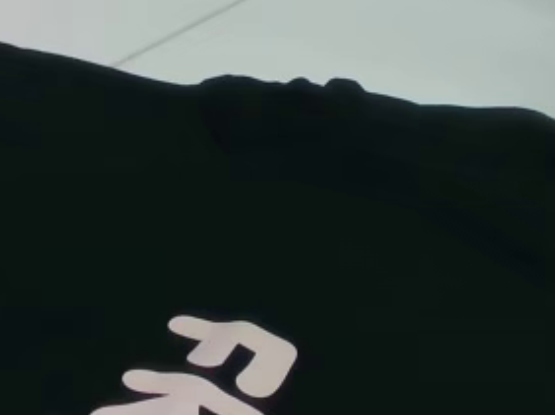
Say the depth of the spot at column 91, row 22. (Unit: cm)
65.3 cm
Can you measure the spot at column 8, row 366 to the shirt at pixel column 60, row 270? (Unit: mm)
58 mm
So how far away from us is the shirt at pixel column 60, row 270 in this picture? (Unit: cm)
42.6 cm
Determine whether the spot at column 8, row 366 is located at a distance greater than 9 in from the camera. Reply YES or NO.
YES
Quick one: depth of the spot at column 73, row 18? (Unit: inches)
25.7 in
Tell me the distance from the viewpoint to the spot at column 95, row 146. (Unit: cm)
51.6 cm
